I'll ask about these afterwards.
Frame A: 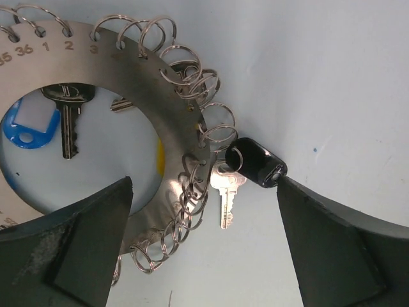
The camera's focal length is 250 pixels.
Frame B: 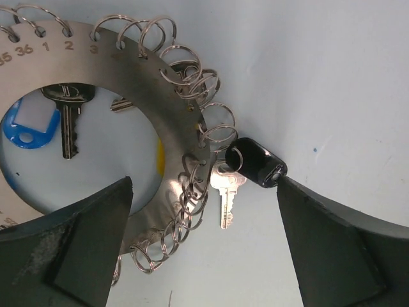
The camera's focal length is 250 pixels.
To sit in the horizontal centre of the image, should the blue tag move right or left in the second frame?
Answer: Right.
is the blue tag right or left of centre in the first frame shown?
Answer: Left.
